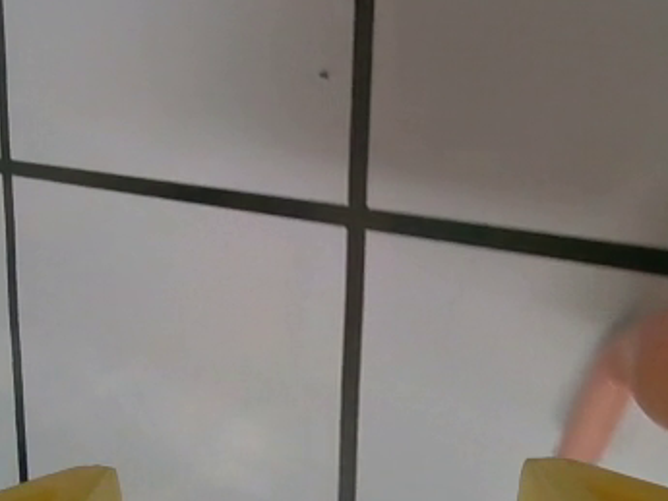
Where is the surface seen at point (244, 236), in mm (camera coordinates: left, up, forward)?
(18, 3, 149)

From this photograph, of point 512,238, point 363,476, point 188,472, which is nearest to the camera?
point 512,238

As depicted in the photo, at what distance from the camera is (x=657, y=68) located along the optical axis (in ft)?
0.35

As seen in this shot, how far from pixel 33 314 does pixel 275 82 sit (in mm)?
95

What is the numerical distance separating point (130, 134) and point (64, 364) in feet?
0.21

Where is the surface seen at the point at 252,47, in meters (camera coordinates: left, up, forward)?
(0.015, 0.038, 0.140)

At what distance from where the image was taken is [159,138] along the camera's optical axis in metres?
0.16

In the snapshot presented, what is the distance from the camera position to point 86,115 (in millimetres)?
167

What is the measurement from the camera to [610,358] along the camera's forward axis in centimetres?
11.7

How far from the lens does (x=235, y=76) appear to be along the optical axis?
143mm

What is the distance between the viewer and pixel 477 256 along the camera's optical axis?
125 mm

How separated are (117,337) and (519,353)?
0.09 meters

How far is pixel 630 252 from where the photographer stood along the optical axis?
0.368ft

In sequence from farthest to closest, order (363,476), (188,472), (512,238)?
(188,472), (363,476), (512,238)

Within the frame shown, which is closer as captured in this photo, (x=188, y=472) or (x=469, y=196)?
(x=469, y=196)

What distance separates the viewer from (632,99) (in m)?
0.11

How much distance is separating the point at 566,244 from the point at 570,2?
0.116 ft

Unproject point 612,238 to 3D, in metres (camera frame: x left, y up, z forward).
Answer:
(-0.041, 0.002, 0.113)

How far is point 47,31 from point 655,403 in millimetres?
144

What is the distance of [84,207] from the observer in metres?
0.17

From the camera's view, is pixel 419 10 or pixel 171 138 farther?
pixel 171 138

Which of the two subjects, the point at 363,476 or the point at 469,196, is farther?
the point at 363,476
